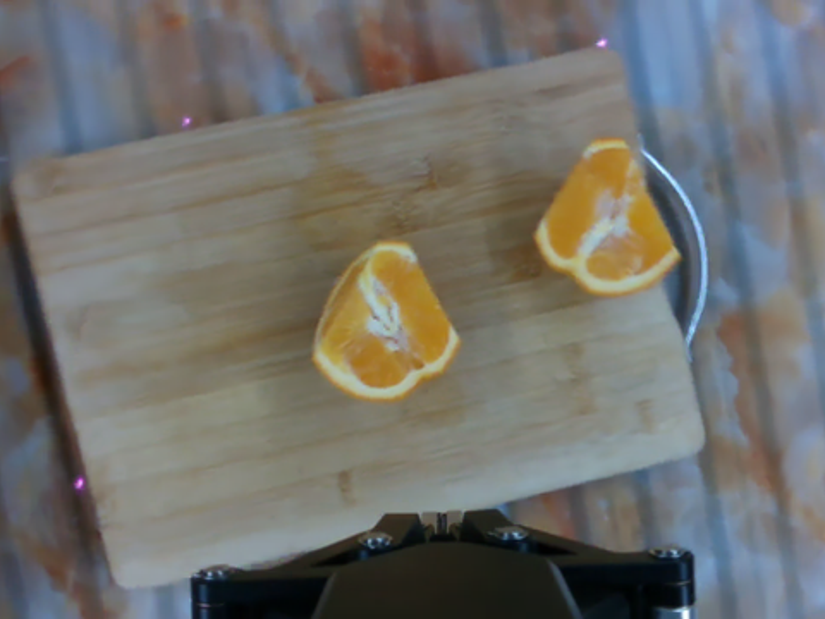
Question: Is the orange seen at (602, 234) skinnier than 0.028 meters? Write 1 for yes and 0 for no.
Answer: 0

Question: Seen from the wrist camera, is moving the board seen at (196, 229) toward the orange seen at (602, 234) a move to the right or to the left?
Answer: Right.

